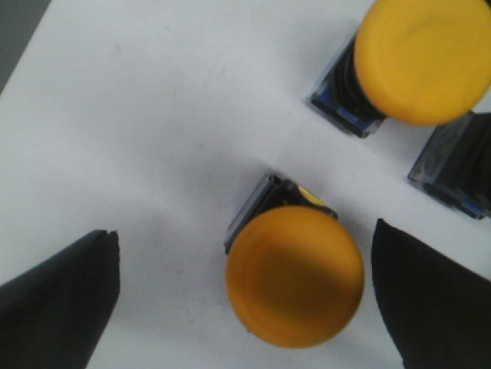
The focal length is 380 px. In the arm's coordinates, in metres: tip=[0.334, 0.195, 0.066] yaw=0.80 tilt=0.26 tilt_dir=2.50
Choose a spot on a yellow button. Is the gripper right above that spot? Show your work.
Yellow button: at (295, 264)
Going straight down, the gripper lands at: (244, 276)
Gap right in the image ≈ 0.014 m
Gap up in the image ≈ 0.009 m
Image right, in the arm's axes = (cos(yaw), sin(yaw)) = (cos(0.80), sin(0.80)) = (0.697, 0.717)
Image up, in the arm's axes = (-sin(yaw), cos(yaw)) = (-0.717, 0.697)
Move = gap right × image right + gap up × image up = 0.014 × (0.697, 0.717) + 0.009 × (-0.717, 0.697) = (0.003, 0.016) m
Goal = tip + move = (0.334, 0.195) + (0.003, 0.016) = (0.337, 0.211) m
Distance to move = √(0.003² + 0.016²) = 0.016 m
Lined up (within 0.02 m)? 0.016 < 0.02, so yes
